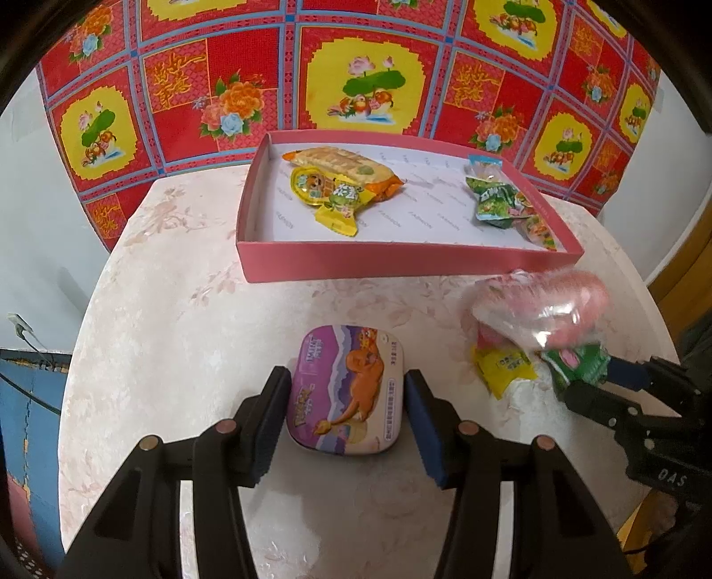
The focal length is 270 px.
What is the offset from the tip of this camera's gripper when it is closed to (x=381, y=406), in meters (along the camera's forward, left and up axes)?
(-0.027, -0.015, -0.007)

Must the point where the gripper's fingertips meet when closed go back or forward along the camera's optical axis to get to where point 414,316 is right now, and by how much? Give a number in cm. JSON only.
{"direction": "forward", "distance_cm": 2.4}

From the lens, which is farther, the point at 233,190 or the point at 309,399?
the point at 233,190

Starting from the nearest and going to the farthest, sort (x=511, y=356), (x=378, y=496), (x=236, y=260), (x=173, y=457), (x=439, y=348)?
(x=173, y=457)
(x=378, y=496)
(x=511, y=356)
(x=439, y=348)
(x=236, y=260)

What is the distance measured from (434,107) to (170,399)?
0.332 metres

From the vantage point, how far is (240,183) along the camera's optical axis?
222mm

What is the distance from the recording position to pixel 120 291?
0.140 m

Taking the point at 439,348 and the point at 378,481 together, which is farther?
the point at 439,348

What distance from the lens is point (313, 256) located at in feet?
0.474

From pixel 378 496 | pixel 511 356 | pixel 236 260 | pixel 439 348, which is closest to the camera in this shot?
pixel 378 496

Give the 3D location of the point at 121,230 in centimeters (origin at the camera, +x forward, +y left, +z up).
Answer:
(26.5, 30.0, 9.8)

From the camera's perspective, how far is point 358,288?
0.532 feet

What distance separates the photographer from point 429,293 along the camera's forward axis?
165 millimetres

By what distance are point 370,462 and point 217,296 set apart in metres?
0.124

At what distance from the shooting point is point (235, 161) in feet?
0.807

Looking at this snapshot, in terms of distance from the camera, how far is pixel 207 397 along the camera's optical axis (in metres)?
0.116

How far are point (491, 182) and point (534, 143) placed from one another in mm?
149

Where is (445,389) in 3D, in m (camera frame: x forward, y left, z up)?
(0.130, -0.053, -0.045)

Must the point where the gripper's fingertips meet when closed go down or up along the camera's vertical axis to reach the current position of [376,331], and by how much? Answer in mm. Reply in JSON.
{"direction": "up", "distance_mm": 22}

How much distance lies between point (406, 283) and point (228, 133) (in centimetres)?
22.7

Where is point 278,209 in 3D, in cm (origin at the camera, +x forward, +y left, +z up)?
(19.7, 5.1, 7.3)

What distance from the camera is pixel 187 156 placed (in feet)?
0.735

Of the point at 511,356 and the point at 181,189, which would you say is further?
the point at 181,189

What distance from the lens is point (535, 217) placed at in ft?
0.661

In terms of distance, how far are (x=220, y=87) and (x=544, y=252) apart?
0.310m

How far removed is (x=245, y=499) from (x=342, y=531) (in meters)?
0.045

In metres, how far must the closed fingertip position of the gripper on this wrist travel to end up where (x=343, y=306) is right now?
0.041
